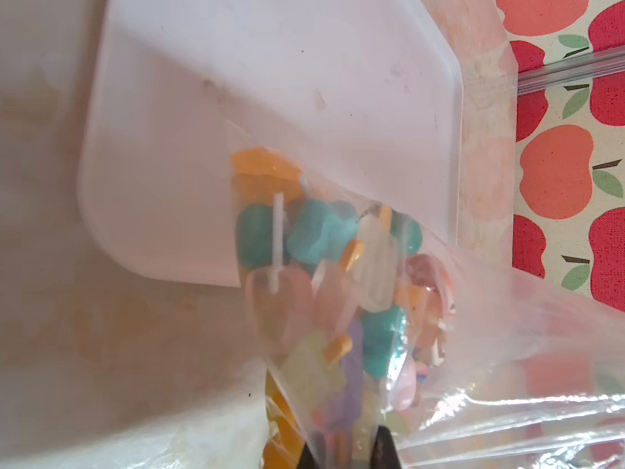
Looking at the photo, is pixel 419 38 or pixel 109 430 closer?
pixel 109 430

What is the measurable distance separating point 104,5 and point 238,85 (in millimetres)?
65

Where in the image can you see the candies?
[315,268]

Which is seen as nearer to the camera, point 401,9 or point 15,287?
point 15,287

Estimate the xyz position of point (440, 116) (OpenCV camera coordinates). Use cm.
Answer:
(14.6, -12.5, 41.5)

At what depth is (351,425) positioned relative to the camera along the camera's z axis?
0.087 meters

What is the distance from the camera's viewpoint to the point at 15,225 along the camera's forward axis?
13.4 centimetres

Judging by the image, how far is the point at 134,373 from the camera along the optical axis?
6.44 inches

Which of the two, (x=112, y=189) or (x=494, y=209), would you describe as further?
(x=494, y=209)

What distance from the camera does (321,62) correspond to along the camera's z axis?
10.03 inches

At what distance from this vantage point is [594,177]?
2.246 ft

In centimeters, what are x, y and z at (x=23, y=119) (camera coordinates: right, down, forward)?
(-10.0, -3.7, 13.6)

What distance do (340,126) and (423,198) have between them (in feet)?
0.491

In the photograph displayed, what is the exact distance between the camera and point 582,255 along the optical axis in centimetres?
67.2

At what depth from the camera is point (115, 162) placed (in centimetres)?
15.7

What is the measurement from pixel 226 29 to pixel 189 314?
0.451ft

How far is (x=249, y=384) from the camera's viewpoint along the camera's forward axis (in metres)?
0.210

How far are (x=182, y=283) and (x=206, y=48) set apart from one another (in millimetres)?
109
